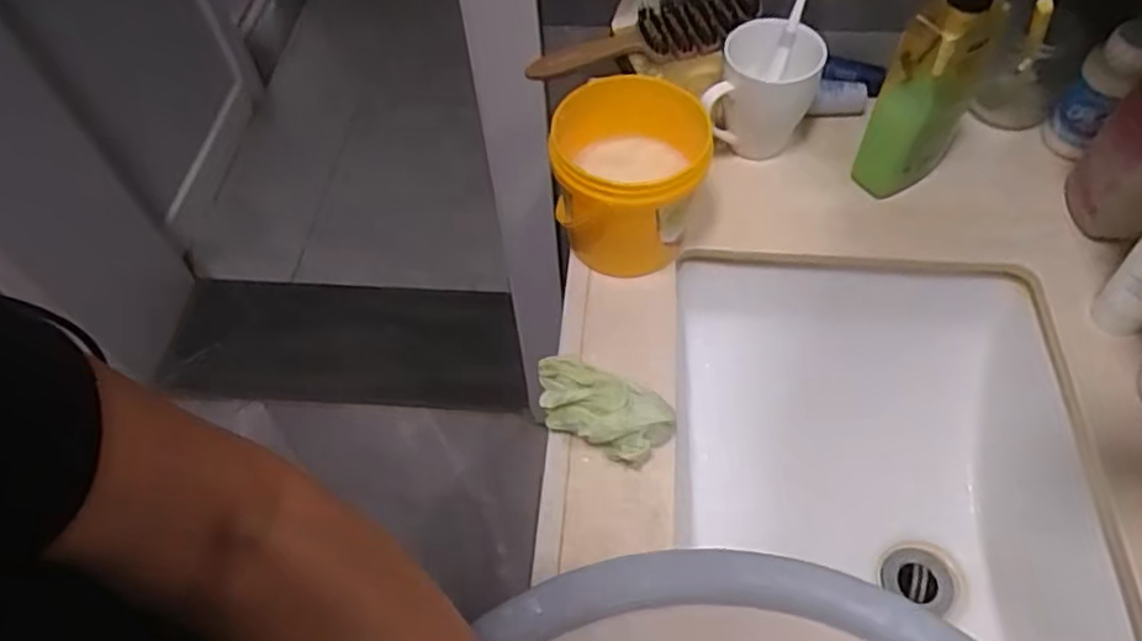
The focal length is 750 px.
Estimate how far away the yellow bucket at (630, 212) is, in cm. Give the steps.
Endpoints: (630, 75), (630, 277)
True size ~ 16.4 cm
Apparent size = 277 - 75 = 202 px
Depth = focal length * true size / apparent size = 750 * 16.4 / 202 = 60.9 cm
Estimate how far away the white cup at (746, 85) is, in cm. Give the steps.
Endpoints: (801, 23), (742, 157)
True size ~ 13.0 cm
Apparent size = sqrt((801 - 742)**2 + (157 - 23)**2) = 146 px
Depth = focal length * true size / apparent size = 750 * 13.0 / 146 = 66.8 cm
